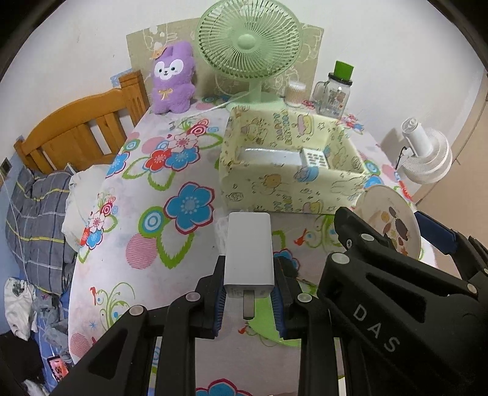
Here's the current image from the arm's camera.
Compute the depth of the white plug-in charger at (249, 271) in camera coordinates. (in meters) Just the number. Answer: 0.090
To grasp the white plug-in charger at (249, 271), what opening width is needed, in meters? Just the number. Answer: 0.024
